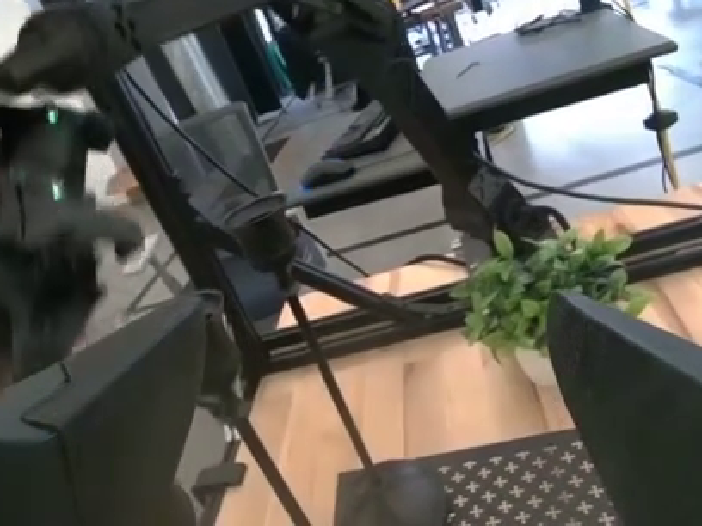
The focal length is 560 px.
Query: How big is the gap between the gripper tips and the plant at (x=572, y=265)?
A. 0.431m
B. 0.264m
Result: A.
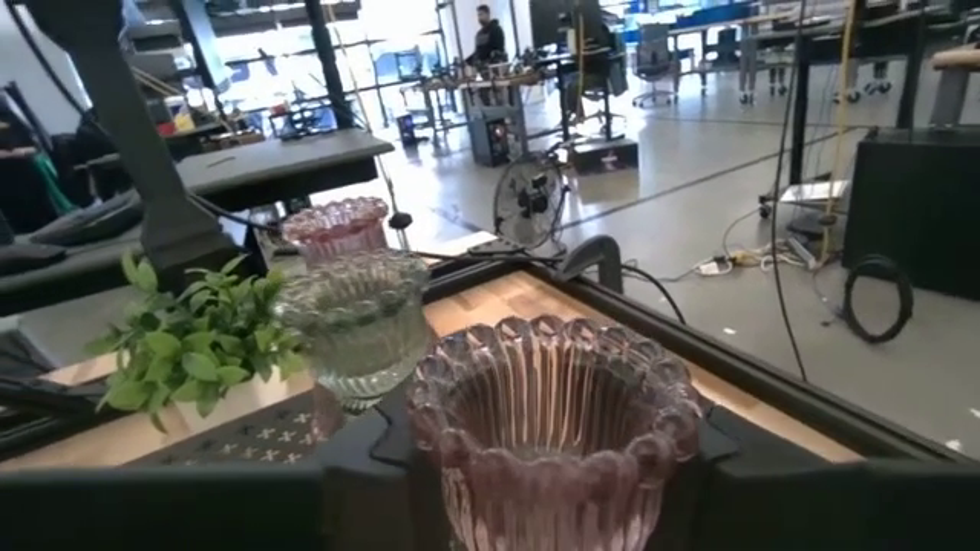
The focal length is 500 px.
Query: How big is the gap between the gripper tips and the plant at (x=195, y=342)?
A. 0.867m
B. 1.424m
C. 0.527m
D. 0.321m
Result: D.
